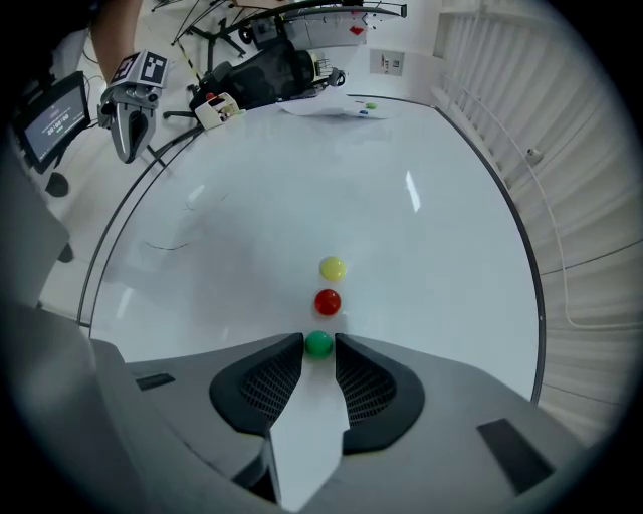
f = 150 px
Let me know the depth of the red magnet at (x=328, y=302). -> Estimated at 12.1 cm.
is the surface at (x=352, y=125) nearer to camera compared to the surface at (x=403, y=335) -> no
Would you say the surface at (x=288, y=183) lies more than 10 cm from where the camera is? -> yes
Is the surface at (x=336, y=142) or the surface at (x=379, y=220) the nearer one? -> The surface at (x=379, y=220) sits closer.
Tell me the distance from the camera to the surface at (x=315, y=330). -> Somewhere near 11.9 cm.
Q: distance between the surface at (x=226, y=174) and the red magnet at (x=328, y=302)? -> Somewhere around 28.9 cm.
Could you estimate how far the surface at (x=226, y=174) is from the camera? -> I'd say 23.6 cm.
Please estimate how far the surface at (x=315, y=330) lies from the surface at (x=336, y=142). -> Estimated: 28.7 cm.
